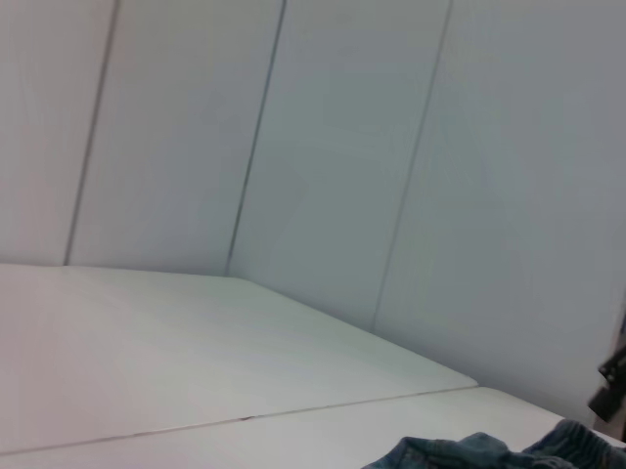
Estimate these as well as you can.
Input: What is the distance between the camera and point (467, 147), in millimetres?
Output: The depth is 1037 mm.
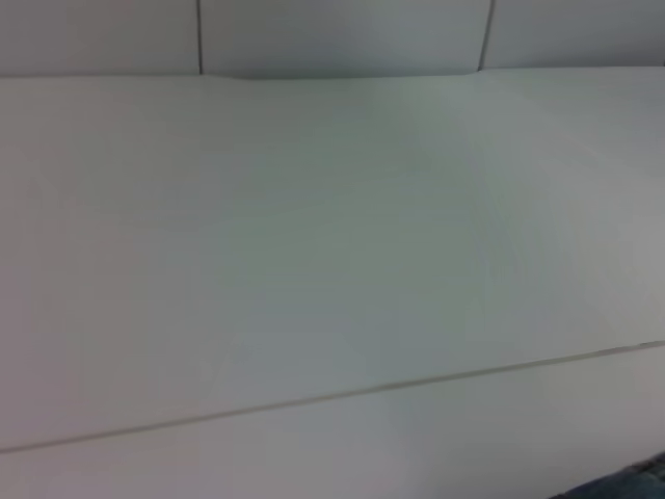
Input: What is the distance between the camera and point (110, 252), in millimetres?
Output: The depth is 468 mm.
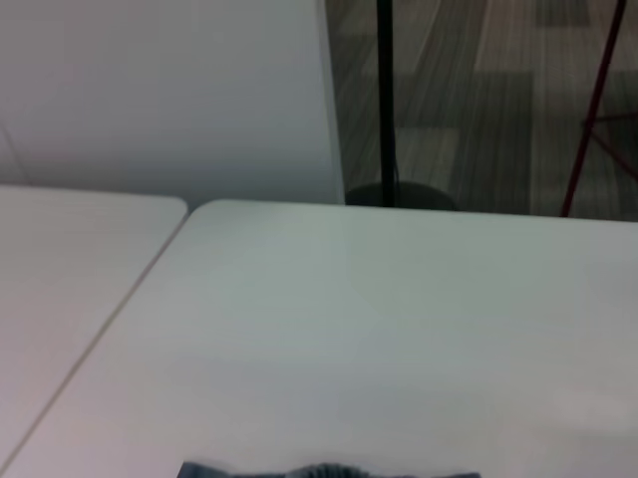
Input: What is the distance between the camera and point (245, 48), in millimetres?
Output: The depth is 589 mm.
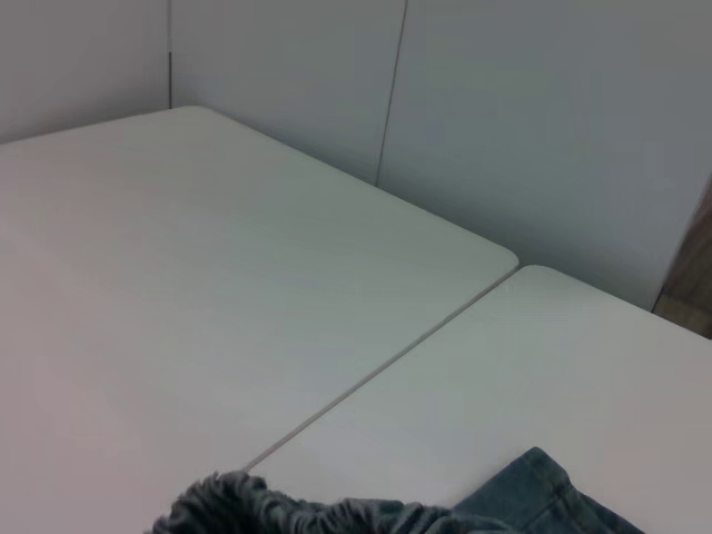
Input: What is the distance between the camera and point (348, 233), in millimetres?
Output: The depth is 815 mm.
